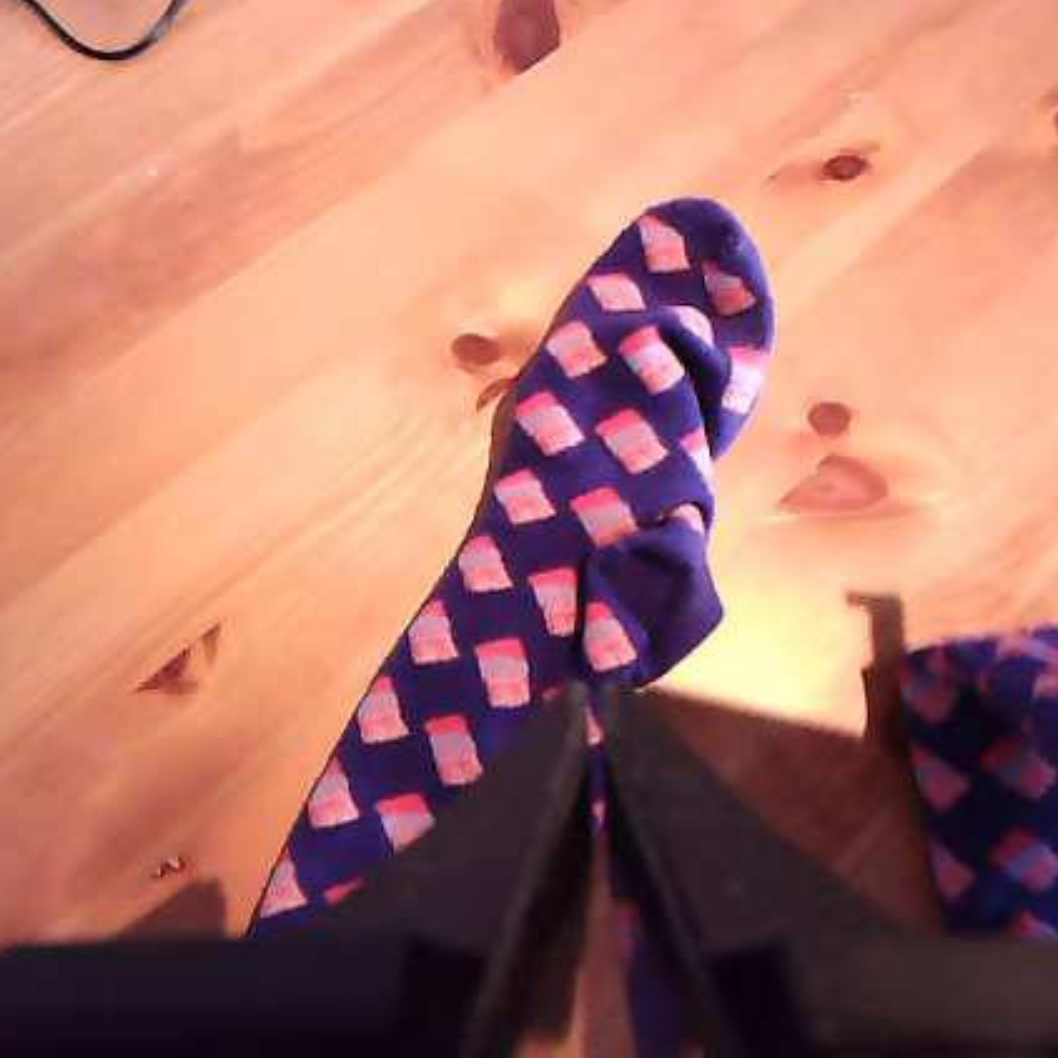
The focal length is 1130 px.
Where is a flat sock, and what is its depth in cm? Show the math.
Location: (575, 535)
Edges: (458, 550), (681, 659)
Size in the image = √((681 - 458)² + (659 - 550)²) = 248 px
True size ≈ 7.9 cm
Depth = focal length × true size / size in the image = 1130 × 7.9 / 248 = 36.0 cm
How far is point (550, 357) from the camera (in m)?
0.375
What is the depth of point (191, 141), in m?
0.413
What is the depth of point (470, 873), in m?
0.088
